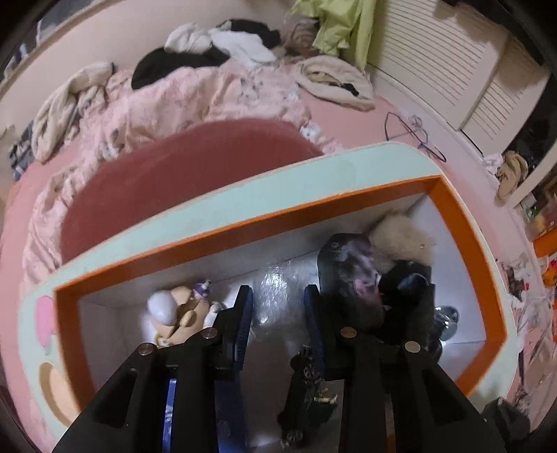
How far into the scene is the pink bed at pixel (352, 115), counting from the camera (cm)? 56.3 centimeters
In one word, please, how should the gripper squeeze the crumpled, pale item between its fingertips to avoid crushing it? Gently
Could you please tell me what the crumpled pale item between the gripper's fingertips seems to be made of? It seems to be made of thin, see-through plastic.
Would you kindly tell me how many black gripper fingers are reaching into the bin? Two gripper fingers
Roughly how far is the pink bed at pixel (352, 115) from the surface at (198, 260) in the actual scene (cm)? 66.3 centimeters
